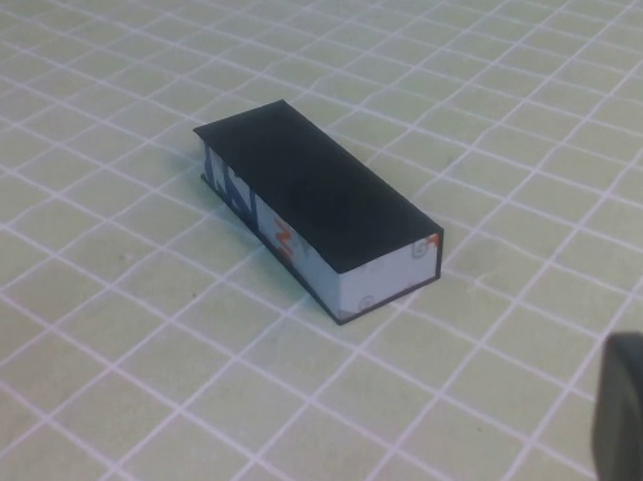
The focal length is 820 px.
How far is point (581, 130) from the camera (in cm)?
56.9
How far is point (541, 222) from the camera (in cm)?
49.0
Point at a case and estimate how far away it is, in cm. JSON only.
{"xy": [316, 203], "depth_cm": 44.8}
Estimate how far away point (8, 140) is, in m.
0.57
